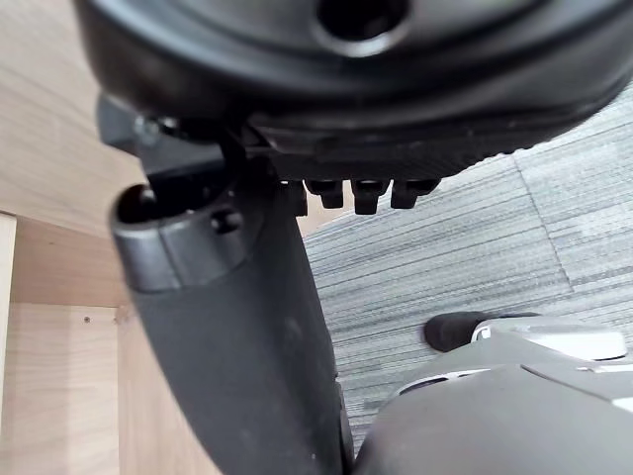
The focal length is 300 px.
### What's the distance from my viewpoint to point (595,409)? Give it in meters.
0.069m

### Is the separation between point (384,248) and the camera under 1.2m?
yep

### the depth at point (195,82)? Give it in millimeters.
44mm

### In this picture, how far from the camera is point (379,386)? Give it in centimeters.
57.5cm

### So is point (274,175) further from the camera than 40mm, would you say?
yep

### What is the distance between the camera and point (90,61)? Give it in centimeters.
4.4cm

